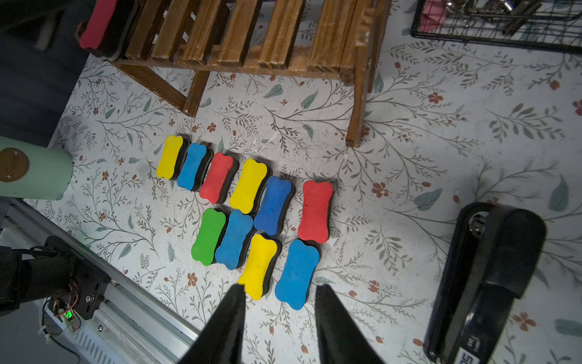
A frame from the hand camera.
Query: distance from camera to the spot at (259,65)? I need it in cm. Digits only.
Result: 16.4
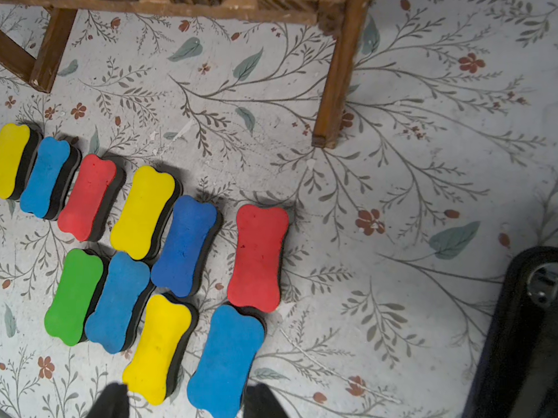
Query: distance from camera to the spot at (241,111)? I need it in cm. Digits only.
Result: 29.4
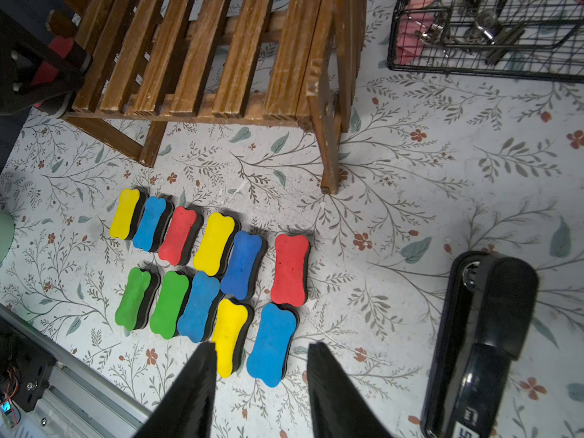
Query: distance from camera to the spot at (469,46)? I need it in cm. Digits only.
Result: 26.9
